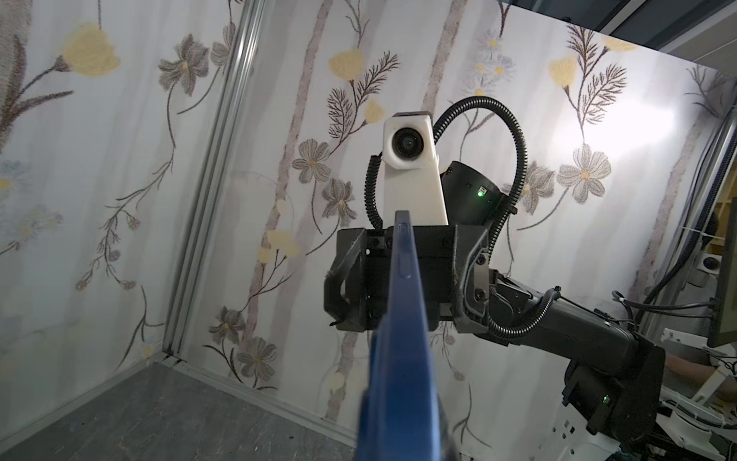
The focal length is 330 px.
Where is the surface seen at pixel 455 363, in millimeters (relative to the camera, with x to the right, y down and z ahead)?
(208, 290, 770)

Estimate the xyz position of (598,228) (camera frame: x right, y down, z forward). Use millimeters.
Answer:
(504, -4, 670)

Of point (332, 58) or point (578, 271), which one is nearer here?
point (578, 271)

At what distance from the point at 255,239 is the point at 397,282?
803 mm

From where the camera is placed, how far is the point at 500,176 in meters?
0.703

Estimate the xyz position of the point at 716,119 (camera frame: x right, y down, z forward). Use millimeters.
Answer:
(722, -215, 595)

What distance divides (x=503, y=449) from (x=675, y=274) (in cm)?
52.6

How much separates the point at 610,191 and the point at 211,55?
89.9cm

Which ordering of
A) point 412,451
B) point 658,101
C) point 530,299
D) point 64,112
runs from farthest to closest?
point 658,101 → point 64,112 → point 530,299 → point 412,451

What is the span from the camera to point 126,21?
569 mm

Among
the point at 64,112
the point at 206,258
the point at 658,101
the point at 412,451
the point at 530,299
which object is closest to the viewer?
the point at 412,451

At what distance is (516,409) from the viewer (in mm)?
750

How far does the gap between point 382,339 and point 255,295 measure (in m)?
0.844

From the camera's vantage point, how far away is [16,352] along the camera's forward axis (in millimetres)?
602

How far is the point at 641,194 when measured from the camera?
25.30 inches

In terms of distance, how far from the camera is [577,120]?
65.5cm

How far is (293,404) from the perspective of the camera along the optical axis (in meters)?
0.871

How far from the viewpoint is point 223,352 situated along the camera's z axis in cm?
89.9

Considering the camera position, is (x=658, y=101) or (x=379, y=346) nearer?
(x=379, y=346)

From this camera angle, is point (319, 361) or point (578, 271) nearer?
point (578, 271)

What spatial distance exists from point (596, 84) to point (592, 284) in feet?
1.326

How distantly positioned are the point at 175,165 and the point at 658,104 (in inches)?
40.58

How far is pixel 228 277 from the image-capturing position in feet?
2.869
